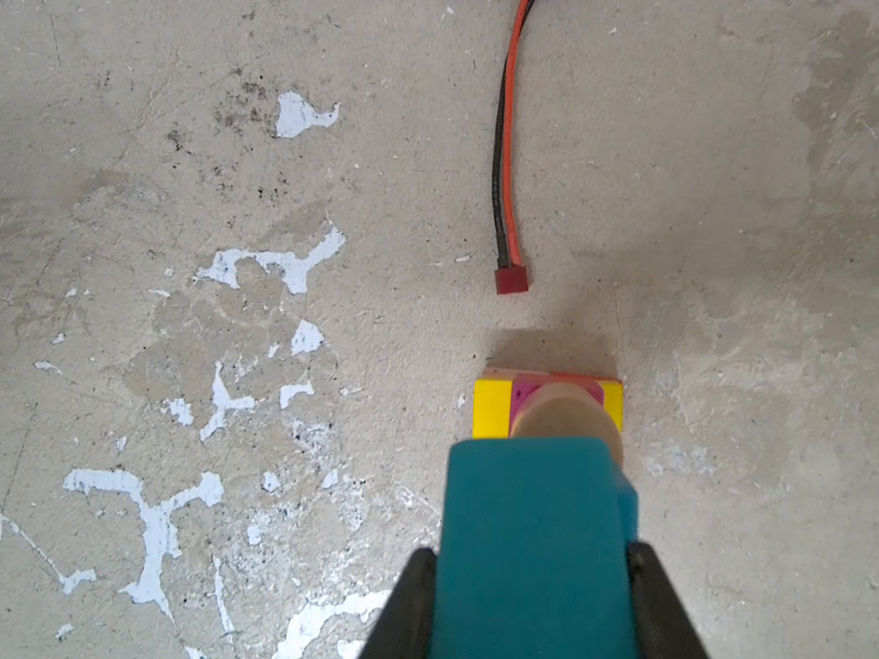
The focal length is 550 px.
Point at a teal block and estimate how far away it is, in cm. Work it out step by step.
Position in the image: (532, 656)
Endpoints: (435, 599), (630, 599)
Span in the image = 630 - 435 = 195 px
True span ~ 2.7 cm
Distance from the camera = focal length * true span / span in the image = 550 * 2.7 / 195 = 7.6 cm
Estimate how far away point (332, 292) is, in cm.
25.1
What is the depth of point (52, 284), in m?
0.255
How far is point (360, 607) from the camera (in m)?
0.237
